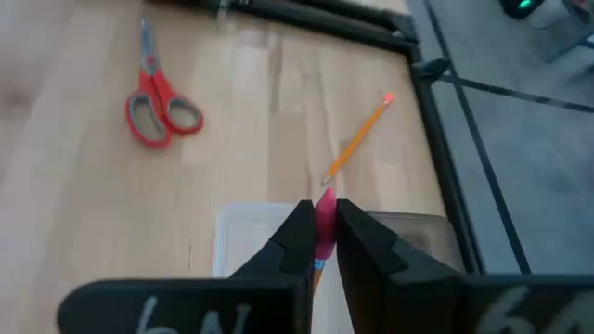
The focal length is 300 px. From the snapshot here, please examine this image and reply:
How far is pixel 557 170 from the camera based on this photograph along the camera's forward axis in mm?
1979

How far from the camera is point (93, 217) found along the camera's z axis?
267 millimetres

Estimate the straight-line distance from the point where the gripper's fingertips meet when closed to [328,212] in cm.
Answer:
0.9

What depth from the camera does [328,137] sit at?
0.39 m

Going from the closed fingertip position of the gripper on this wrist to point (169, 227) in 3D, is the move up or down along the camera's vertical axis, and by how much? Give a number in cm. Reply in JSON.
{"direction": "down", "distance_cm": 3.9}

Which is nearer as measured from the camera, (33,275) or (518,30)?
(33,275)

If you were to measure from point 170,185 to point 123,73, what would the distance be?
148 millimetres

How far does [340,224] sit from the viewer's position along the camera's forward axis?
0.10 m

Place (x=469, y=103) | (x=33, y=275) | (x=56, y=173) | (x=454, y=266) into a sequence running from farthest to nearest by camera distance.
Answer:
(x=469, y=103), (x=454, y=266), (x=56, y=173), (x=33, y=275)

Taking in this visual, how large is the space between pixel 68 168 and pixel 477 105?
7.682 feet

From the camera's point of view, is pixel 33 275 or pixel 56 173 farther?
pixel 56 173

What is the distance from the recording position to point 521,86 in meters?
2.32

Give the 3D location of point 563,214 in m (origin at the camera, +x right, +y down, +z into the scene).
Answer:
(1.647, 0.289, 1.801)

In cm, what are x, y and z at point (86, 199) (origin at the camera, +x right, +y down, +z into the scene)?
(-19.1, 2.9, 27.1)

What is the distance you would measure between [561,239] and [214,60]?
7.144 feet

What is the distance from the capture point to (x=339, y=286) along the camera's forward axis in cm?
31.0

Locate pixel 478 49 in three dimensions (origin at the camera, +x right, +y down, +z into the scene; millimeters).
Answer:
(1482, -950, 2376)

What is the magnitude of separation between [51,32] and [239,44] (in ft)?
0.70

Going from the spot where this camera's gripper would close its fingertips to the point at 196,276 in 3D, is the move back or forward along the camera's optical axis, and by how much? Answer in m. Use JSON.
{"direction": "forward", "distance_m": 0.164}

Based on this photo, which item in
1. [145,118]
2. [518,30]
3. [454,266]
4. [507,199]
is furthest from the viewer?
[518,30]

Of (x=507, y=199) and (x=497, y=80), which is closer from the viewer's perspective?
(x=507, y=199)

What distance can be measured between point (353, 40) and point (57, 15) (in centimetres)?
40.9

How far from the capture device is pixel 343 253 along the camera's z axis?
0.09 m

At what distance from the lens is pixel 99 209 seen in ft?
0.89

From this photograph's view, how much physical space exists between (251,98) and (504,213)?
1.83 meters

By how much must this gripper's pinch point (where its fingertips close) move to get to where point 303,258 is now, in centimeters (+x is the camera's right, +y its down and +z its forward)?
(-0.8, 0.2, -4.3)

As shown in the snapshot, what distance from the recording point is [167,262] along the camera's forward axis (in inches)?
10.64
